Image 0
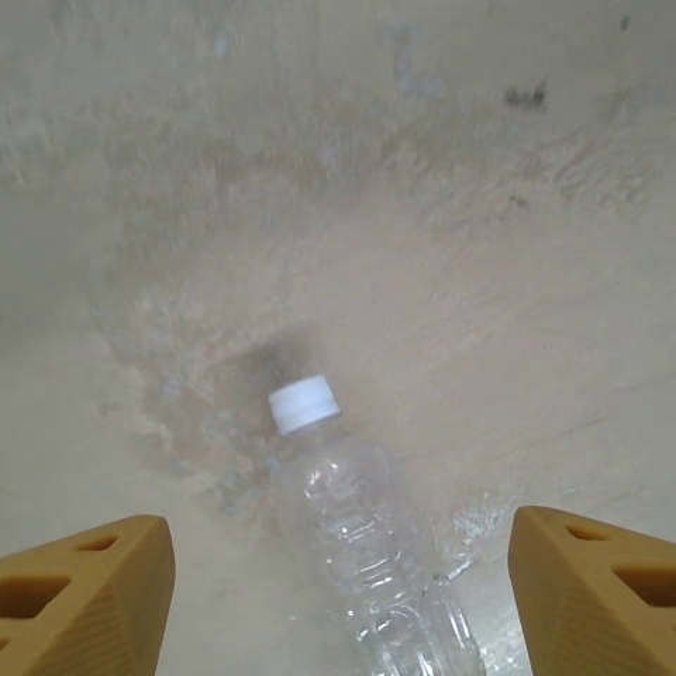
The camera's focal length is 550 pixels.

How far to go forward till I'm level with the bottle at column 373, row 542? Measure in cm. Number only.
11.2
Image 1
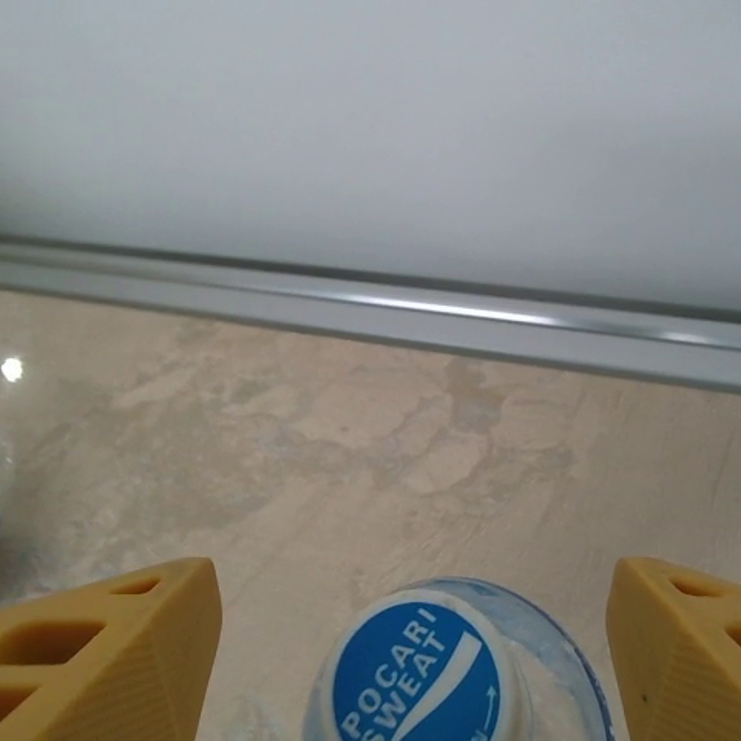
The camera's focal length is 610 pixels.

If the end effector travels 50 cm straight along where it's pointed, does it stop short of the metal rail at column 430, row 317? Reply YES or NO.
NO.
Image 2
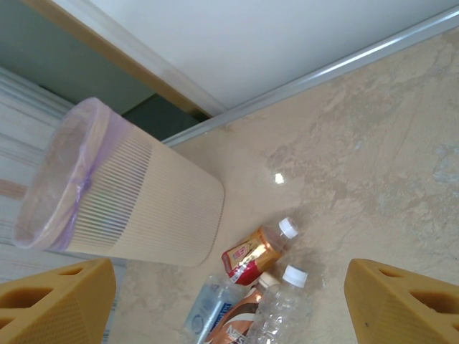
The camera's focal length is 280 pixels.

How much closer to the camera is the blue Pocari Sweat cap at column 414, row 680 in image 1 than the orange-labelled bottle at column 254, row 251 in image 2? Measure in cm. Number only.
33.7
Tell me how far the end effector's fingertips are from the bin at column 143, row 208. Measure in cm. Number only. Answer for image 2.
38.1
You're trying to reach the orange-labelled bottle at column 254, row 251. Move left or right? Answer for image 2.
right
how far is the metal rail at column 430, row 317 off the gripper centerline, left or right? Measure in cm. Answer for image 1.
right 0.7
